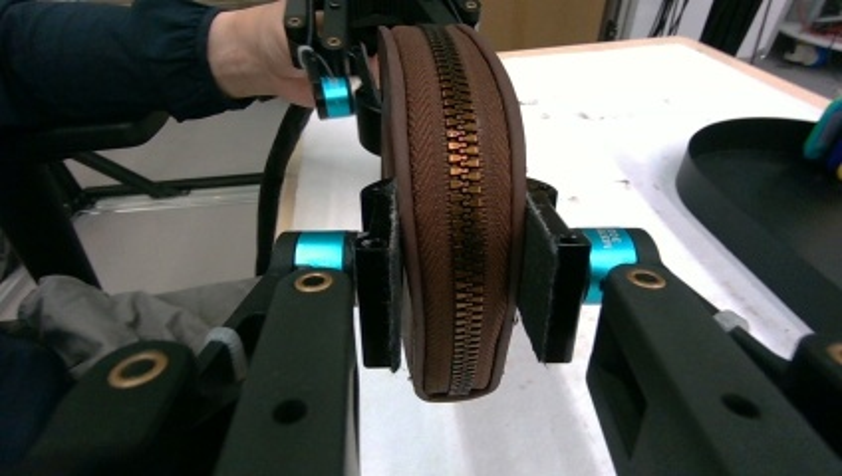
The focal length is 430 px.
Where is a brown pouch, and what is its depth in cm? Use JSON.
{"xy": [453, 149], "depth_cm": 9.3}
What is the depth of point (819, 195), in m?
0.312
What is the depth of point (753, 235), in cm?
25.3
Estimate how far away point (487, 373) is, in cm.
11.7
